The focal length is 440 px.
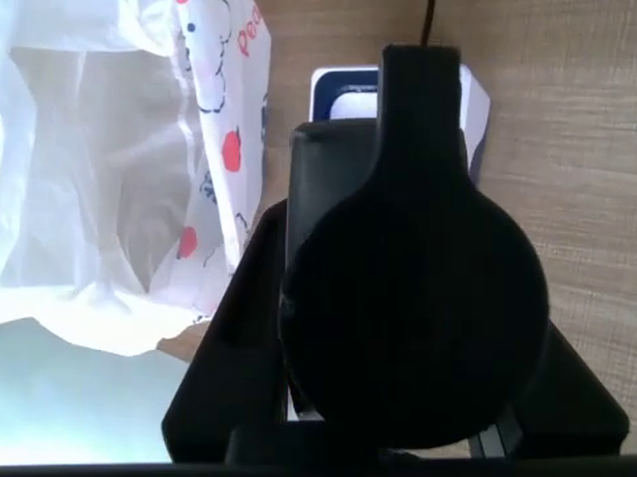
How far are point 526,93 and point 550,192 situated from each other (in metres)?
0.063

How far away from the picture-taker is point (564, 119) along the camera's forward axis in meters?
0.254

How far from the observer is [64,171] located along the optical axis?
410 mm

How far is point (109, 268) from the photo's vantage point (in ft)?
1.404

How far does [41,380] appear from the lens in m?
1.794

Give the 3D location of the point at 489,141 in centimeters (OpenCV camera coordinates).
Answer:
(10.9, -6.2, 27.4)

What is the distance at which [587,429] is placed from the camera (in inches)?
2.73

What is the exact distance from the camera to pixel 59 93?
0.371m

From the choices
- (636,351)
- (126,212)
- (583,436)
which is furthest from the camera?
(126,212)

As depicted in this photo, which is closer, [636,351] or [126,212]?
[636,351]

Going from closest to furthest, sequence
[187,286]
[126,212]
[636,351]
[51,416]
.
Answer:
[636,351] < [187,286] < [126,212] < [51,416]

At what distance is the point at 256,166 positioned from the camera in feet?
1.087

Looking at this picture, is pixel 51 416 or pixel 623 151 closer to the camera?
pixel 623 151

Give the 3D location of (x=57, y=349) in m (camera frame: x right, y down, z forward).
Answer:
(-1.058, 0.450, 1.759)

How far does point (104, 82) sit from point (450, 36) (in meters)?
0.317

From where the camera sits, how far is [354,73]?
0.796 ft

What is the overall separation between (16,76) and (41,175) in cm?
12.7

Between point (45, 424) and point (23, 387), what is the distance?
21.6cm

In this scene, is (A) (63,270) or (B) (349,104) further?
(A) (63,270)

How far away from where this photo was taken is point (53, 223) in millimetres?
399

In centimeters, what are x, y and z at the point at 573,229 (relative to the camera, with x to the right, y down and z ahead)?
(15.1, -0.5, 25.3)

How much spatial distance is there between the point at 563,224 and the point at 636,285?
50mm

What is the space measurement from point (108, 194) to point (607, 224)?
1.380 ft
